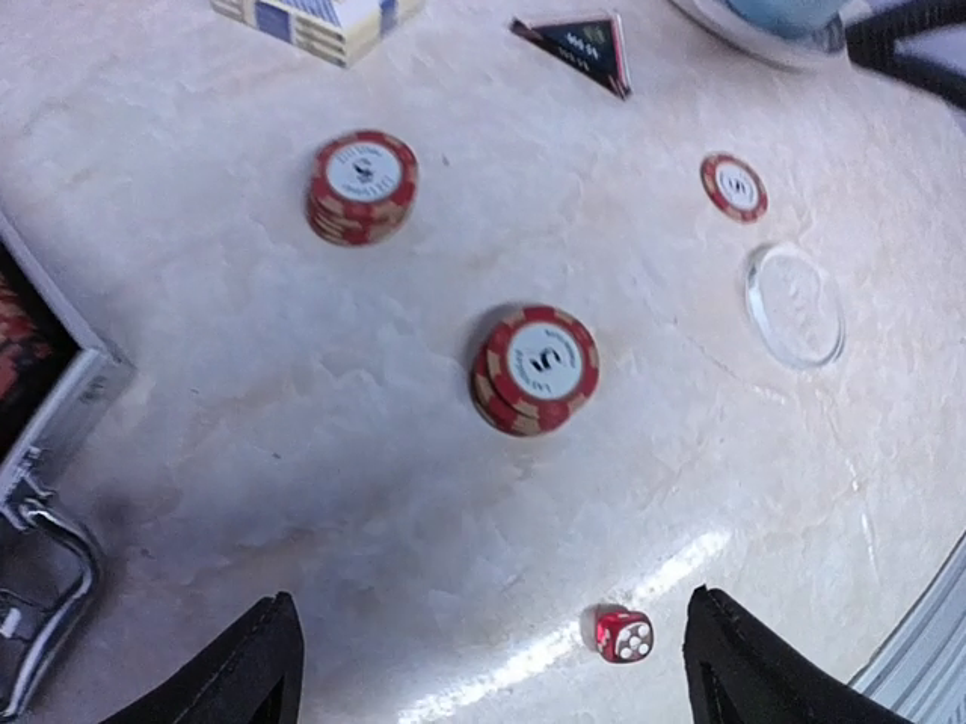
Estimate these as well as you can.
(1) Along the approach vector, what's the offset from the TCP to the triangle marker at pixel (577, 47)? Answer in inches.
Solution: about 8.6in
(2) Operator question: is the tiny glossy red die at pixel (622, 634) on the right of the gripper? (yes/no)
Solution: yes
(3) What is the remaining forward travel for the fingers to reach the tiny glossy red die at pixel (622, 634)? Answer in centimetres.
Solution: about 3.9cm
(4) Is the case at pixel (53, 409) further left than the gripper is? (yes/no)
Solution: yes
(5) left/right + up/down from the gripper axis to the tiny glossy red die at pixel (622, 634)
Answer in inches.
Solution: 1.8in right and 2.5in down
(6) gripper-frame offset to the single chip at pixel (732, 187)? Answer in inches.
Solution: 4.9in right, 2.4in up and 7.4in forward
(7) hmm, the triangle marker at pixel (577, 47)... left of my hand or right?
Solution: right
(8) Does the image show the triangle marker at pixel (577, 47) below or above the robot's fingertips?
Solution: above
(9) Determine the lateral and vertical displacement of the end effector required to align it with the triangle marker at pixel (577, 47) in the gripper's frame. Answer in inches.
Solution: 1.8in right and 5.0in up
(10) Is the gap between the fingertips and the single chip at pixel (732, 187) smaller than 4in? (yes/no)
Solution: no
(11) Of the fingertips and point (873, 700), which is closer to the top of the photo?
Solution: the fingertips
